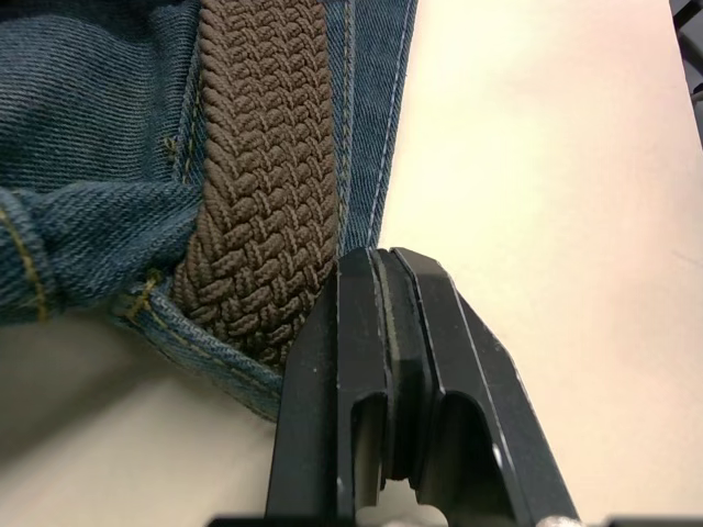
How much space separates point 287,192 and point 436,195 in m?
0.054

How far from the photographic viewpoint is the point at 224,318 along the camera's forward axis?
0.077 meters

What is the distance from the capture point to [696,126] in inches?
7.52

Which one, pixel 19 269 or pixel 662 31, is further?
pixel 662 31

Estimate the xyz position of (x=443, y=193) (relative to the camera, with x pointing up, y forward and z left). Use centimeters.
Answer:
(2.0, 12.6, -2.7)

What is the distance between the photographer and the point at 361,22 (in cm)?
14.3

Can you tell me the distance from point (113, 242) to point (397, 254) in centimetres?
4.8

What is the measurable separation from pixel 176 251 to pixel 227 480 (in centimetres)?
4.6

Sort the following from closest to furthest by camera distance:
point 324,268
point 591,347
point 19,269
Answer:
point 19,269 → point 324,268 → point 591,347

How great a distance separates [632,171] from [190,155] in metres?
0.155

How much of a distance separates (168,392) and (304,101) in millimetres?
71

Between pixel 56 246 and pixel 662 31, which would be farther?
pixel 662 31

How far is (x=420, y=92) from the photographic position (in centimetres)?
14.4

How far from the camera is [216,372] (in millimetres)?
77

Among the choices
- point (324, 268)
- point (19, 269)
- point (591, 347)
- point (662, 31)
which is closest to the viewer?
point (19, 269)

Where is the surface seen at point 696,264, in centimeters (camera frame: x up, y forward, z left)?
(-0.1, 14.6, -11.9)

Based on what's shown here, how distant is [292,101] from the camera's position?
0.323ft

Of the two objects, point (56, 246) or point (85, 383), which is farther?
point (85, 383)

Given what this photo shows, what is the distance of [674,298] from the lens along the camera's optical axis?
13.6 centimetres

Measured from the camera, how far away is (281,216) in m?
0.083

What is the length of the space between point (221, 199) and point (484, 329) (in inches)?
2.07

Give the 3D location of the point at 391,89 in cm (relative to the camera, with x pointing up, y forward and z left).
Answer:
(5.5, 13.7, -1.3)

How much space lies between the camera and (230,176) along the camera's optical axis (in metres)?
0.084
